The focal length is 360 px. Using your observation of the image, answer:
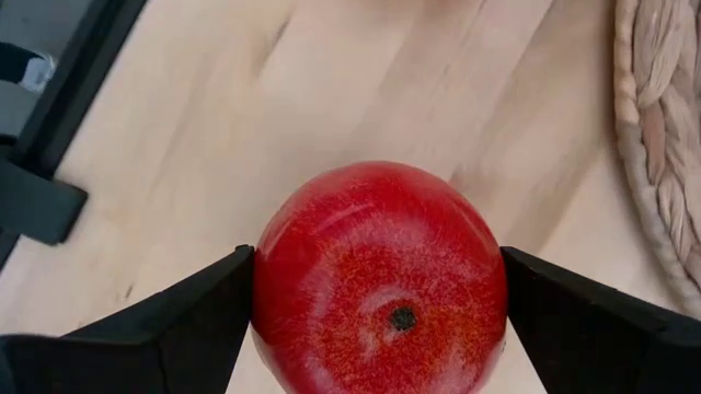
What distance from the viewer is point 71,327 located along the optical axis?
0.147 metres

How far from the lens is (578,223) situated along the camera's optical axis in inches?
5.78

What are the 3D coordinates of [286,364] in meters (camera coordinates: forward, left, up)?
(0.083, 0.014, -0.039)

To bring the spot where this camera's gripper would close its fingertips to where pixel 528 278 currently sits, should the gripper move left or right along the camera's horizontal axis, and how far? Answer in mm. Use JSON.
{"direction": "right", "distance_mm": 35}

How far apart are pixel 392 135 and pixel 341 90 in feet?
0.091

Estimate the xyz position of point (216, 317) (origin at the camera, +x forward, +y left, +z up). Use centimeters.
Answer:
(7.6, 2.8, -2.6)

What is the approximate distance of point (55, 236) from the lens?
0.140 m

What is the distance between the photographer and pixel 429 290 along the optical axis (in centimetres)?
8.1

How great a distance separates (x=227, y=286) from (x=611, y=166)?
6.19 inches

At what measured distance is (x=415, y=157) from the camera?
0.474 ft

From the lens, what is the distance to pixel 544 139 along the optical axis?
145 mm

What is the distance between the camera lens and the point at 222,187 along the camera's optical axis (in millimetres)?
145

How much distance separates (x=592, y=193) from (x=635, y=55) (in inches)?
2.27

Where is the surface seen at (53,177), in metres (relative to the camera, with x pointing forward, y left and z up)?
(0.144, 0.121, 0.009)

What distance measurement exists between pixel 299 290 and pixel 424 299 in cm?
2.9

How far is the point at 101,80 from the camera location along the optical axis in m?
0.141

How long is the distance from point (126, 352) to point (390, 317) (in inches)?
2.03

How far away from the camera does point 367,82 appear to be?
0.469ft

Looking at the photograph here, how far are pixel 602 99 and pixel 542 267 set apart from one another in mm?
100

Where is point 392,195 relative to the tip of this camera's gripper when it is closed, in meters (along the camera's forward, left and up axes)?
(-0.024, -0.001, 0.020)

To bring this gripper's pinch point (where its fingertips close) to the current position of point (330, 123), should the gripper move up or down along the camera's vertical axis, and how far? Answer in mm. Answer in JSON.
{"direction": "up", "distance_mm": 50}

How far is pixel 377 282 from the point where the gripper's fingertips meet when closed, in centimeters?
3.0
